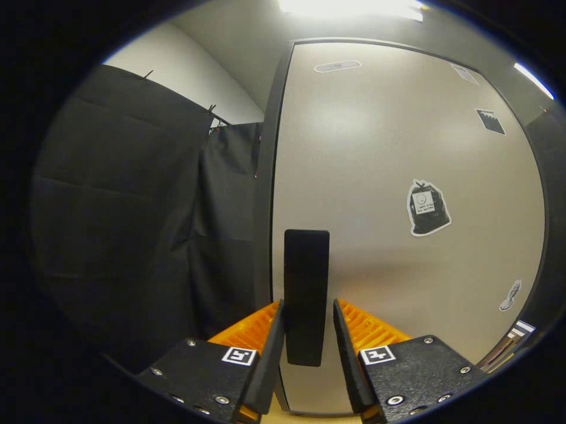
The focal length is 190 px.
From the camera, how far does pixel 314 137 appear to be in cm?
15.9

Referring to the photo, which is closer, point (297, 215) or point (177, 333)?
point (297, 215)

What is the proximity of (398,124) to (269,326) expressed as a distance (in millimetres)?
219

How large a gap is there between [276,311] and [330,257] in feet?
0.217

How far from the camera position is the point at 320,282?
0.382 feet

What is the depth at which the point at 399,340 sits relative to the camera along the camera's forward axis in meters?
0.062

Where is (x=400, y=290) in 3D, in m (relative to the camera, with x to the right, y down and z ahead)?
(0.099, 0.078, 0.127)

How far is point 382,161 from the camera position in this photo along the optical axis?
0.141 meters

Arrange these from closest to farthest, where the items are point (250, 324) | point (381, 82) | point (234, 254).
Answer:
1. point (250, 324)
2. point (381, 82)
3. point (234, 254)

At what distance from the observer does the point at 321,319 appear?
11.4cm

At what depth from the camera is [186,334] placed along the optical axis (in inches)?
12.52

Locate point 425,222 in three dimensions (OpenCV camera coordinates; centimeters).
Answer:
(11.9, 1.0, 12.6)

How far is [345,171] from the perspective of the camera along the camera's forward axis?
0.490ft

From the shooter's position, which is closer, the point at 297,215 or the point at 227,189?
the point at 297,215

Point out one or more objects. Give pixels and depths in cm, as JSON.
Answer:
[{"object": "tall pale cabinet door", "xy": [391, 176], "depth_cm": 13.8}]

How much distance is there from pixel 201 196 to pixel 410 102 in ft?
1.695

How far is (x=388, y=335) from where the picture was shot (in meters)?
0.070

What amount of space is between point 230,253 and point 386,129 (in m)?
0.449
